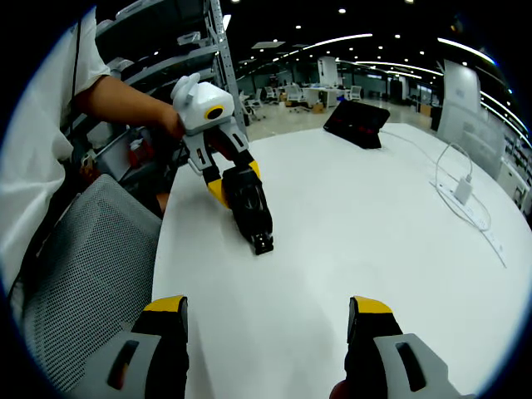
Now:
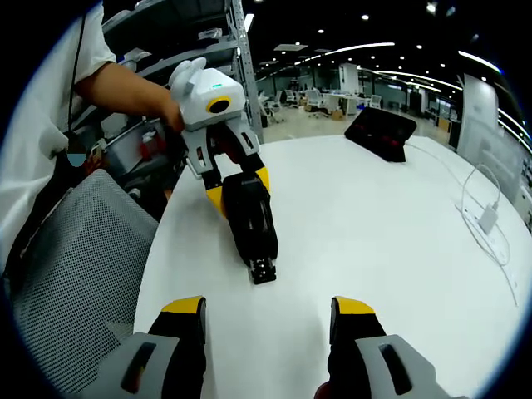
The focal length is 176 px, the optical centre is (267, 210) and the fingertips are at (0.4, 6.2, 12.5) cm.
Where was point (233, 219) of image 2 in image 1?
[235, 202]
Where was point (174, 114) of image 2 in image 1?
[172, 122]
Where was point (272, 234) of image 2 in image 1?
[267, 213]
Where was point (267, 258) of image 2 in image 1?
[264, 233]
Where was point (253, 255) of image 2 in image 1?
[253, 232]
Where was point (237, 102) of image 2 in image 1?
[228, 109]
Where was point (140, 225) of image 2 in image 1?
[145, 223]
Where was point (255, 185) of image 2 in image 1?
[250, 174]
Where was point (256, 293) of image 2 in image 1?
[258, 262]
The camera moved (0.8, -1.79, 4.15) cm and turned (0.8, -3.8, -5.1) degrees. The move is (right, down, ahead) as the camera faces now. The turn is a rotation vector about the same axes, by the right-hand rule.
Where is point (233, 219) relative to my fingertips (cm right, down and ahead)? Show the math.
In image 1: (235, 202)
Lens distortion: small
With the camera's turn undone = (235, 202) rotated by (-0.8, 3.8, 5.1) degrees = (248, 202)
Shift in y = 202 − 219 = -17 px
Pixels from centre = 202 − 210 = -8 px
Depth = (focal length × move down − pixels from centre × move ahead) / shift = (176 × (-1.79) − (-8) × 4.15) / (-17) = (-315.04 − (-33.2)) / (-17) = -281.84 / (-17) = 16.6 cm
Right of the camera = (x − centre x) × depth / focal length = (233 − 267) × 16.6 / 176 = -3.2 cm
Down from the camera = (y − centre y) × depth / focal length = (219 − 210) × 16.6 / 176 = 0.8 cm
Offset = (right, down, depth) − fingertips = (-3.2, 0.8, 16.6) − (0.4, 6.2, 12.5) = (-3.6, -5.4, 4.1) cm
Between the fingers? no
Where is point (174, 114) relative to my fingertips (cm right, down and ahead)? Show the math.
In image 1: (172, 122)
Lens distortion: too large to triangulate
Depth by eye ≈ 19.2 cm
Right of the camera ≈ -13.0 cm
Down from the camera ≈ -13.4 cm
Offset = (right, down, depth) − fingertips = (-13.0, -13.4, 19.2) − (0.4, 6.2, 12.5) = (-13.4, -19.6, 6.7) cm
Between the fingers? no
